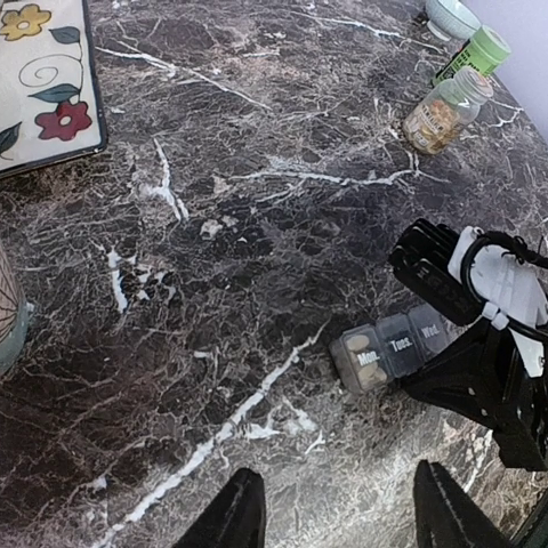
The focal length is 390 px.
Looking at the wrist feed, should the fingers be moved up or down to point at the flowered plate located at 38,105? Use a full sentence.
To line up on the flowered plate located at 38,105, the camera view shows the gripper should go up.

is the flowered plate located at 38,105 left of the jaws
Yes

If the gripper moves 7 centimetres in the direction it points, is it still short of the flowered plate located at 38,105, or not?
Yes

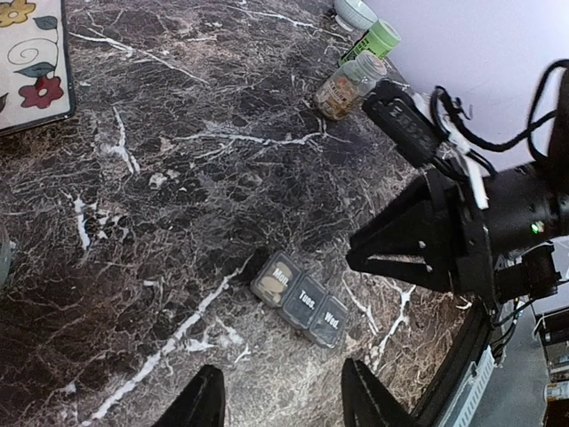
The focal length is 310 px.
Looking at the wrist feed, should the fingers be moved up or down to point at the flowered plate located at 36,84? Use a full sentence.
To line up on the flowered plate located at 36,84, the camera view shows the gripper should go up.

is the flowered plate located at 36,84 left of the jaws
Yes

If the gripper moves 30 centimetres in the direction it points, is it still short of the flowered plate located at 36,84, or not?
No

